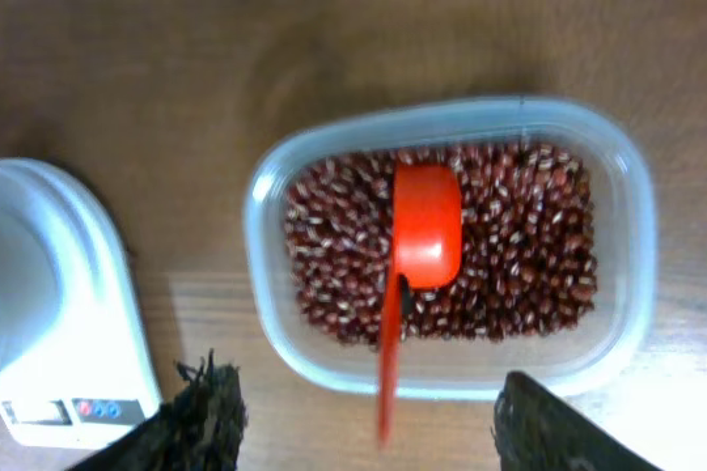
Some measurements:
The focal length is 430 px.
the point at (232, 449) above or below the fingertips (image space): below
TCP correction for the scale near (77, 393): 22.2 centimetres to the left / 16.7 centimetres down
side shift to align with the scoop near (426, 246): 2.0 centimetres to the right
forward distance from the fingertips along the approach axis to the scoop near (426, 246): 8.1 centimetres
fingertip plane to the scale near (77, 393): 16.3 centimetres
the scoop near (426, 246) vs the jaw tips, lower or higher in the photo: higher
